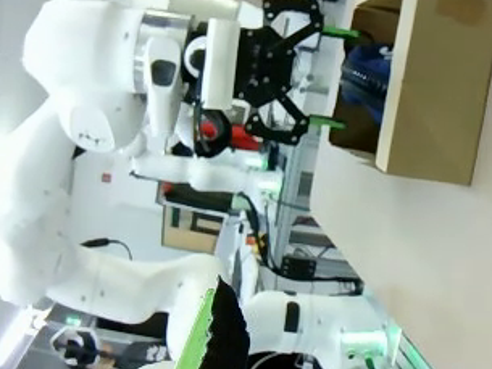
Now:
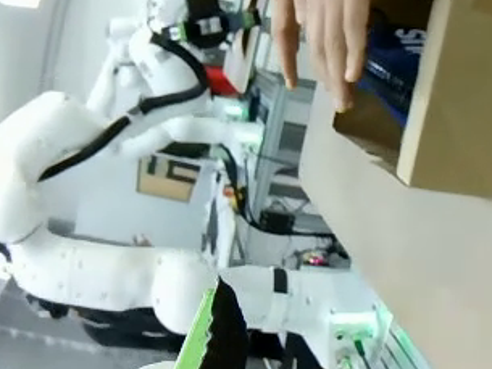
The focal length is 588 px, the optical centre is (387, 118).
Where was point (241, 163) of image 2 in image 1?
[261, 211]
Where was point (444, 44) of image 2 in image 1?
[411, 45]
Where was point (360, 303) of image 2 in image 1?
[370, 323]
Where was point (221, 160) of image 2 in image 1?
[243, 211]
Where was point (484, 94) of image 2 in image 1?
[452, 88]
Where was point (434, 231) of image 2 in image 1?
[422, 227]
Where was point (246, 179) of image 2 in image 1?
[267, 227]
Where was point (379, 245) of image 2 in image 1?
[378, 253]
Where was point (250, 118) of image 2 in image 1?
[270, 168]
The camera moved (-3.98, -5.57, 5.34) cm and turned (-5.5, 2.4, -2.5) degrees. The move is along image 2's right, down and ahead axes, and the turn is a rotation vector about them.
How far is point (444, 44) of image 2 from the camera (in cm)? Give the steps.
Match in image 1: (411, 45)
Lens distortion: small
Corrected for the turn = (411, 45) rotated by (5.5, -2.4, 2.5) degrees = (391, -12)
Parallax in y = -12 - 44 = -56 px
Pixels from centre = -12 - 118 = -130 px
Depth = (focal length * move down - pixels from centre * move ahead) / parallax = (588 * (-5.57) - (-130) * 5.34) / (-56) = (-3275.16 - (-694.2)) / (-56) = -2580.96 / (-56) = 46.1 cm
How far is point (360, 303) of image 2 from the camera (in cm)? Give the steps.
Match in image 1: (370, 323)
Lens distortion: too large to triangulate
Depth: about 99.5 cm
